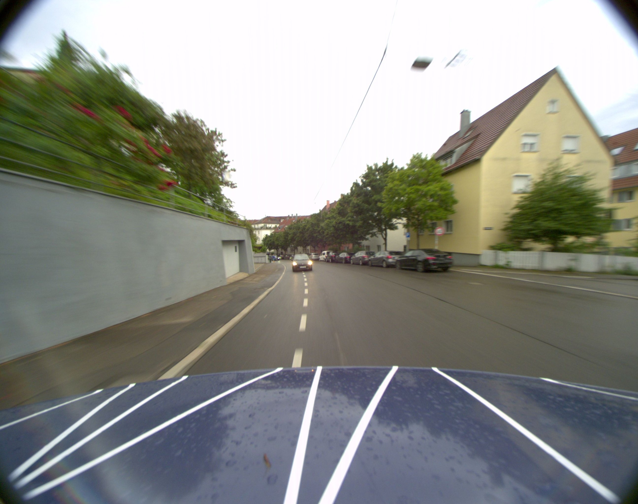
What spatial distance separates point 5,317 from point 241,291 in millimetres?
6727

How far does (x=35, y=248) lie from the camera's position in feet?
11.7

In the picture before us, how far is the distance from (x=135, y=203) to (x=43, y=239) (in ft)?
9.70

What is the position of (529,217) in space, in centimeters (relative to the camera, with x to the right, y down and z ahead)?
(1226, -214, 1311)

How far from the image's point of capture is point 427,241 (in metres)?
21.5

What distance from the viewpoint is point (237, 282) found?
12.5m

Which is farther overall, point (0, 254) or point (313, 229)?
point (313, 229)

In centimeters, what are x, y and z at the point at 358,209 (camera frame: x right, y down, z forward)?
(387, -455, 2242)

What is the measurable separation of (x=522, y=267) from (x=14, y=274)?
62.6 feet

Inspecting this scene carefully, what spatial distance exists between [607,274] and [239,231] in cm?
2185

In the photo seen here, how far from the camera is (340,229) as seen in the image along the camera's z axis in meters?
33.6

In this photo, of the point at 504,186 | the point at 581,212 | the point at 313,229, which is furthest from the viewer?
the point at 313,229

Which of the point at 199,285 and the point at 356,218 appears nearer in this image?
the point at 199,285

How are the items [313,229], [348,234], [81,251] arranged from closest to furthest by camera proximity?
[81,251]
[348,234]
[313,229]

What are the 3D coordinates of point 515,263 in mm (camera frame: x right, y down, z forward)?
(11676, 544, 13413)

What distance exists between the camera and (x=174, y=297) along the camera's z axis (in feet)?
21.9

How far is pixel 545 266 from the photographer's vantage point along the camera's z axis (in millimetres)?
12681

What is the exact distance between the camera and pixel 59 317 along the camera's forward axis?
3759mm

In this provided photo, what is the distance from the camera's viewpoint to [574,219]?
1180 cm

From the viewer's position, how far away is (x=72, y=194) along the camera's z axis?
4.13m

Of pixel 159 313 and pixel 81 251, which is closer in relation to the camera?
pixel 81 251

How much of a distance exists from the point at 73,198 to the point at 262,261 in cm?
3592

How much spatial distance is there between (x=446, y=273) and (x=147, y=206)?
47.4ft
